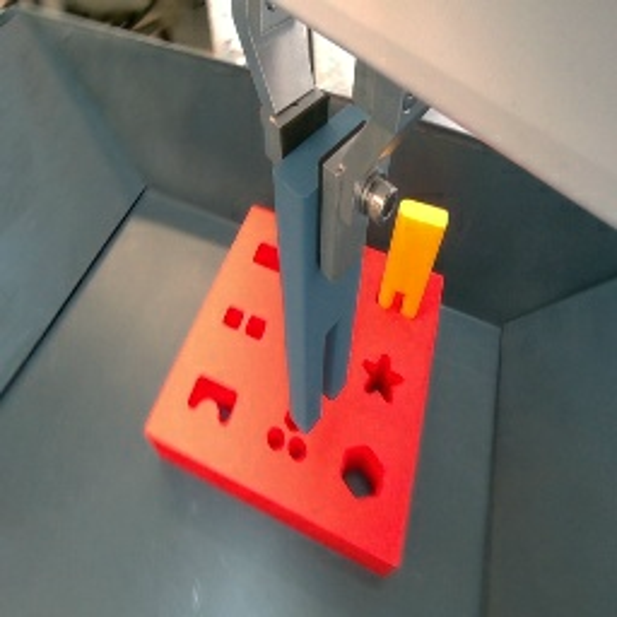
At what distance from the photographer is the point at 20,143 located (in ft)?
1.41

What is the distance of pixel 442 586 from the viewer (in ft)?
1.06

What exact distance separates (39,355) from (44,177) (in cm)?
16.0

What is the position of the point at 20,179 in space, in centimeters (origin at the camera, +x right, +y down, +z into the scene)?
(-32.2, -11.1, 42.6)

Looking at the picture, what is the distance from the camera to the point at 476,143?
35.1cm

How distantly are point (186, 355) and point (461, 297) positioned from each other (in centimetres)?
31.2

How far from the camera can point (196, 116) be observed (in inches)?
17.61

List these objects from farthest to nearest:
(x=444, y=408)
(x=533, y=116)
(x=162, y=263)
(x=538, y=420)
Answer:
(x=162, y=263) → (x=444, y=408) → (x=538, y=420) → (x=533, y=116)

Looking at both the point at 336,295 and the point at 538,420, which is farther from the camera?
the point at 538,420

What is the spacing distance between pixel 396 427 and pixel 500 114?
0.29m

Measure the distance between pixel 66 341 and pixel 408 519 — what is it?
0.39 meters

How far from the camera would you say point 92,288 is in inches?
17.99

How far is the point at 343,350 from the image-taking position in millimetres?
225

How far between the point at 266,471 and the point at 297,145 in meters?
0.23

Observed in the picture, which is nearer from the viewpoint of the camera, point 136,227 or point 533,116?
point 533,116

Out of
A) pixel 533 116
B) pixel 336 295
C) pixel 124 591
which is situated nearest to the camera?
pixel 533 116

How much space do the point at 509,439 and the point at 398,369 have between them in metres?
0.12

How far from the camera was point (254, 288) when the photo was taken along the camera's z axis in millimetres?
398

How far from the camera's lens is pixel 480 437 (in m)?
0.38

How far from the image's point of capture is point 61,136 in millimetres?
460

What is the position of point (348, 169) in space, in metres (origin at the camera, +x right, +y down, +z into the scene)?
(0.015, -0.033, 0.119)

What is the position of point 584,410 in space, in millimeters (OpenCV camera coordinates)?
(249, 68, 327)
